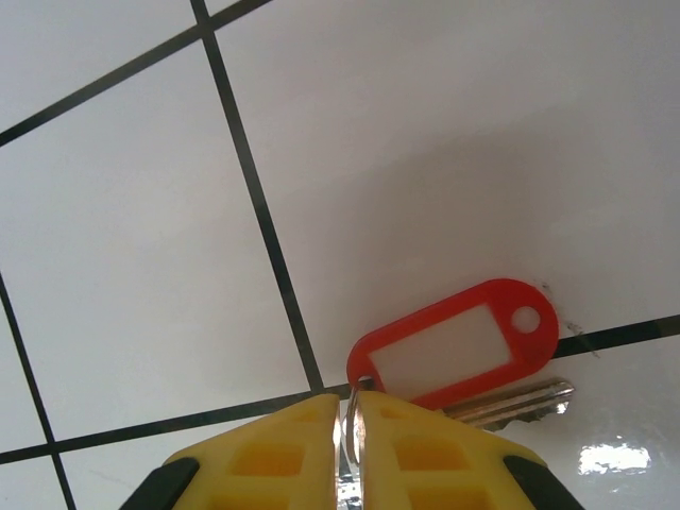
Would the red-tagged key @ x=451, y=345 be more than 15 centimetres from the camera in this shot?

no

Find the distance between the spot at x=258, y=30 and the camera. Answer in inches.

4.1 inches

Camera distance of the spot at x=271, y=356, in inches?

4.4 inches

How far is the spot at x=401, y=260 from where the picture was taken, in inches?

3.9 inches

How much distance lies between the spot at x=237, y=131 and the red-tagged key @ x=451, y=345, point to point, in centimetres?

7.6 centimetres

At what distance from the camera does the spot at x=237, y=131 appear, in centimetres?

10.9 centimetres

